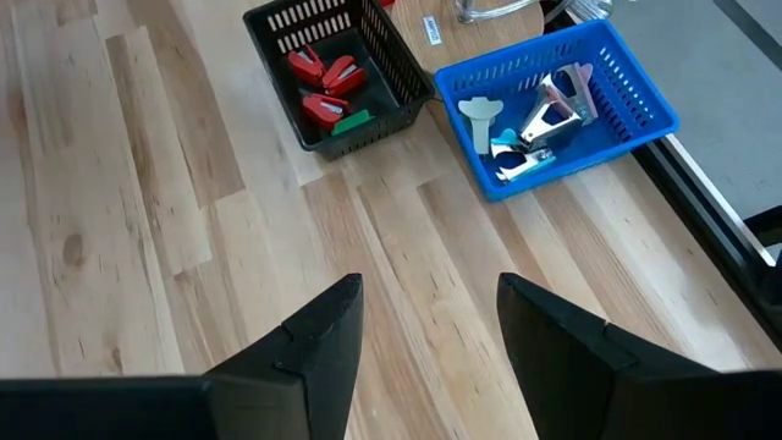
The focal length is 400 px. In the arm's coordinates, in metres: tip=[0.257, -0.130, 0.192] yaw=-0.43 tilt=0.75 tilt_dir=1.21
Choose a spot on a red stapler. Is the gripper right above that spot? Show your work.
Red stapler: at (346, 75)
Going straight down, the gripper lands at: (429, 347)
Error right in the picture ≈ -0.071 m
Error up in the picture ≈ 0.236 m
Picture right, in the arm's axes = (cos(yaw), sin(yaw)) = (cos(-0.43), sin(-0.43)) = (0.909, -0.417)
Picture up, in the arm's axes = (-sin(yaw), cos(yaw)) = (0.417, 0.909)
Move = error right × picture right + error up × picture up = -0.071 × (0.909, -0.417) + 0.236 × (0.417, 0.909) = (0.034, 0.244) m
Target = tip + move = (0.257, -0.130) + (0.034, 0.244) = (0.291, 0.114) m
Length of the move = √(0.034² + 0.244²) = 0.246 m
Lined up (within 0.02 m)? 0.246 ≥ 0.02, so no
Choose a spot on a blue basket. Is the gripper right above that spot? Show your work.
Blue basket: at (501, 75)
Going straight down, the gripper lands at: (429, 347)
Error right in the picture ≈ 0.065 m
Error up in the picture ≈ 0.216 m
Picture right, in the arm's axes = (cos(yaw), sin(yaw)) = (cos(-0.43), sin(-0.43)) = (0.909, -0.417)
Picture up, in the arm's axes = (-sin(yaw), cos(yaw)) = (0.417, 0.909)
Move = error right × picture right + error up × picture up = 0.065 × (0.909, -0.417) + 0.216 × (0.417, 0.909) = (0.149, 0.169) m
Target = tip + move = (0.257, -0.130) + (0.149, 0.169) = (0.406, 0.039) m
Length of the move = √(0.149² + 0.169²) = 0.225 m
Lined up (within 0.02 m)? 0.225 ≥ 0.02, so no
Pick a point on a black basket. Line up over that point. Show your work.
Black basket: at (343, 26)
Going straight down, the gripper lands at: (429, 347)
Error right in the picture ≈ -0.076 m
Error up in the picture ≈ 0.296 m
Picture right, in the arm's axes = (cos(yaw), sin(yaw)) = (cos(-0.43), sin(-0.43)) = (0.909, -0.417)
Picture up, in the arm's axes = (-sin(yaw), cos(yaw)) = (0.417, 0.909)
Move = error right × picture right + error up × picture up = -0.076 × (0.909, -0.417) + 0.296 × (0.417, 0.909) = (0.054, 0.301) m
Target = tip + move = (0.257, -0.130) + (0.054, 0.301) = (0.311, 0.171) m
Length of the move = √(0.054² + 0.301²) = 0.306 m
Lined up already (within 0.02 m)? 0.306 ≥ 0.02, so no
